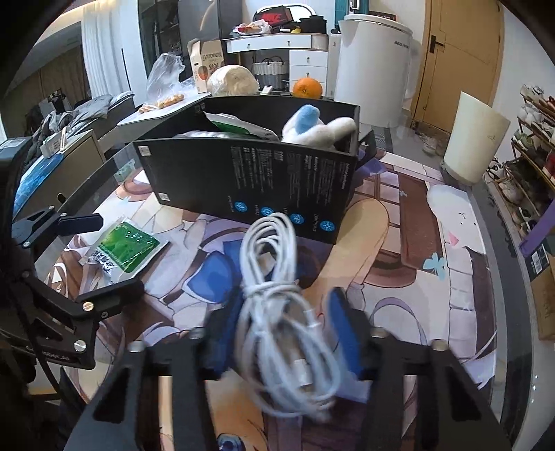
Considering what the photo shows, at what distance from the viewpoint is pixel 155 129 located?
0.148 m

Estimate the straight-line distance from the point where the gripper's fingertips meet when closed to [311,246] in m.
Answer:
0.044

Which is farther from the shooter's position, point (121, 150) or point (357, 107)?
point (121, 150)

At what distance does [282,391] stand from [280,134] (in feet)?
0.763

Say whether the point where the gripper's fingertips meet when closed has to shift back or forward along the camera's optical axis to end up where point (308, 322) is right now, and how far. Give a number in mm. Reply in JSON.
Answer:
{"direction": "back", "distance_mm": 22}

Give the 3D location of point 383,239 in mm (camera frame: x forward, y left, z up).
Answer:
(160, -77, 1)

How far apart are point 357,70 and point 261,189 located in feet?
1.083

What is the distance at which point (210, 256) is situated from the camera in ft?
0.490

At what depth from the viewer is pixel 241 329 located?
0.333ft

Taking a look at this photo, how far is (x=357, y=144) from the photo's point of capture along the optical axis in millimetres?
110

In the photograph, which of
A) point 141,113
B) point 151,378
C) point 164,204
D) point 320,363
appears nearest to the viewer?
point 151,378

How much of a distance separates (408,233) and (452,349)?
104mm

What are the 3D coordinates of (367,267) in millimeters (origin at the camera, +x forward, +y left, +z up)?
(144, -57, -19)

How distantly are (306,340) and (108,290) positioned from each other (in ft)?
0.412

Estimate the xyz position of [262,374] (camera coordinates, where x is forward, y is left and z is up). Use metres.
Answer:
(0.093, 0.013, -0.068)

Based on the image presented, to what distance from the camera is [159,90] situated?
2.626 feet

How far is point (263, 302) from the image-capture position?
0.106m

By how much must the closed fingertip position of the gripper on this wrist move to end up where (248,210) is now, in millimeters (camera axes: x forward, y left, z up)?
(26, 30, 59)

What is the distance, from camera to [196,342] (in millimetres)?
69

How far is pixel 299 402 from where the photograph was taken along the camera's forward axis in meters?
0.080

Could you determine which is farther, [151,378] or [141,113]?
[141,113]

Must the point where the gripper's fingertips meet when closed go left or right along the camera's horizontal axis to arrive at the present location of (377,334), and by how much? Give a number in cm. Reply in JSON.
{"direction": "right", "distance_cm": 3.5}

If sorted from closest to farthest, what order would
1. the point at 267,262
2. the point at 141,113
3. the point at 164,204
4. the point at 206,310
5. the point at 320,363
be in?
the point at 320,363
the point at 206,310
the point at 267,262
the point at 164,204
the point at 141,113

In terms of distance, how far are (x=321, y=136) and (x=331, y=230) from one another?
64mm

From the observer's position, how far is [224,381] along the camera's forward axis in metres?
0.096

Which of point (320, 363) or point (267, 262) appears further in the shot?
point (267, 262)

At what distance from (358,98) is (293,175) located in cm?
32.0
